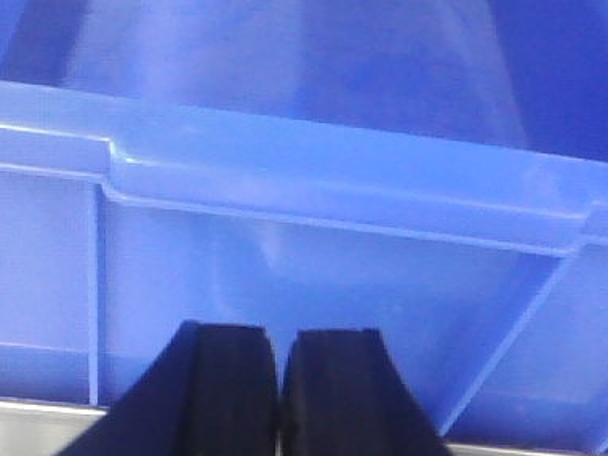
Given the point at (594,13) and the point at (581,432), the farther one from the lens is the point at (594,13).
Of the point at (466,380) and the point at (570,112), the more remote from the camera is the point at (570,112).
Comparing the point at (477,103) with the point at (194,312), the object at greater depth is the point at (477,103).
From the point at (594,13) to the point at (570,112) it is 2.1in.
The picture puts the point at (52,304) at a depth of 10.2in.
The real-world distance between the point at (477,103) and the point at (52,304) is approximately 12.9in.
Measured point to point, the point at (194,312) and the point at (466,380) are 4.1in apart.
